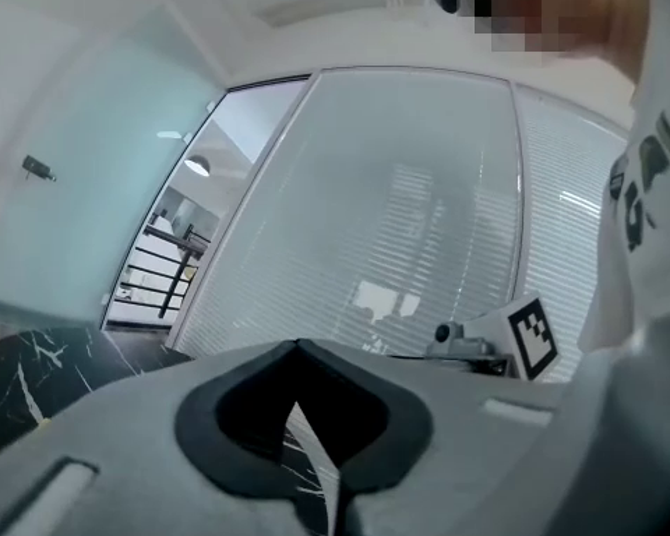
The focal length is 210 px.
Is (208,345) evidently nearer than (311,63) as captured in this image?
Yes

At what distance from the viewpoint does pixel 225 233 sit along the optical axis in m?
0.848

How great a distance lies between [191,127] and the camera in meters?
1.159

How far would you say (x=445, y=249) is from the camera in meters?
0.650

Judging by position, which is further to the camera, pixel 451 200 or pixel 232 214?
pixel 232 214

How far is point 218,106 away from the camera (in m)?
1.268

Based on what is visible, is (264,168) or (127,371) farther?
(264,168)

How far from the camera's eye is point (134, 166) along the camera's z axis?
2.993 ft

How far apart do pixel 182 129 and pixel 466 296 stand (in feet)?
6.334

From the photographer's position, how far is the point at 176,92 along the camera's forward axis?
0.914 meters

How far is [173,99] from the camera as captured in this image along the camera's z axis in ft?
3.037

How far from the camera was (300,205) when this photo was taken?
804mm

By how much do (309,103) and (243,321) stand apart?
1138mm

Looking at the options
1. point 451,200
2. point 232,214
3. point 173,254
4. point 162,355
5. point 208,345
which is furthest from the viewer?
point 173,254

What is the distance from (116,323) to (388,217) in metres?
2.290

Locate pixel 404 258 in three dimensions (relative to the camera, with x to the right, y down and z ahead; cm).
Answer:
(22.1, -2.7, 67.4)

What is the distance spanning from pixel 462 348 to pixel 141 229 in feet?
5.983

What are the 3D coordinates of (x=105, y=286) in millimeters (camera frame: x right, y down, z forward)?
(-1626, 200, 999)

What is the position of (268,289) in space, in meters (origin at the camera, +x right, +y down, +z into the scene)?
(-0.243, 0.084, 0.756)

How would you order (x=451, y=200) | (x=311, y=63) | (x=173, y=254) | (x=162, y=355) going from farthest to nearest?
(x=173, y=254) > (x=311, y=63) > (x=451, y=200) > (x=162, y=355)

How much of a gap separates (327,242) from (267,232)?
26.1 cm

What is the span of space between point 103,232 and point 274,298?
132.8 cm

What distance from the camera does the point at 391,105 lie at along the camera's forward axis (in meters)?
0.810
